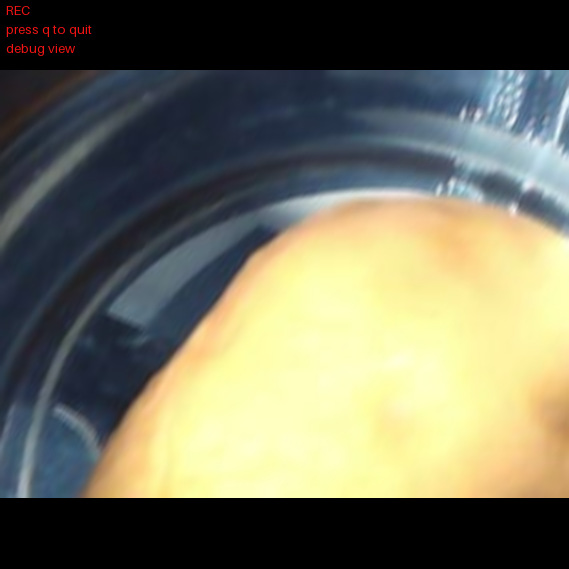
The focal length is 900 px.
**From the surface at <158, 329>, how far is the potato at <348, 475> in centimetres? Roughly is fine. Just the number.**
8

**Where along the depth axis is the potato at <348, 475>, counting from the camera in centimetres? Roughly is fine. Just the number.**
9

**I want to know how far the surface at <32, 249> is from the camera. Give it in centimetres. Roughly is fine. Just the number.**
16

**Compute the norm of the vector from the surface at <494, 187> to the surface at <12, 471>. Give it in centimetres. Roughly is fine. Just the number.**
10

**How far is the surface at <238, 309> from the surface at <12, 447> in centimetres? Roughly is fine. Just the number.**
8

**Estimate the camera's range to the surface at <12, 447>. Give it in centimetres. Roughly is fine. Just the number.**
17

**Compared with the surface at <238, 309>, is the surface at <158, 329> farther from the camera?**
yes

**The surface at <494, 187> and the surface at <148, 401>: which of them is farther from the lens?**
surface at <494, 187>

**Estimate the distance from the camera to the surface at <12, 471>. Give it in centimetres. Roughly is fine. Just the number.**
17

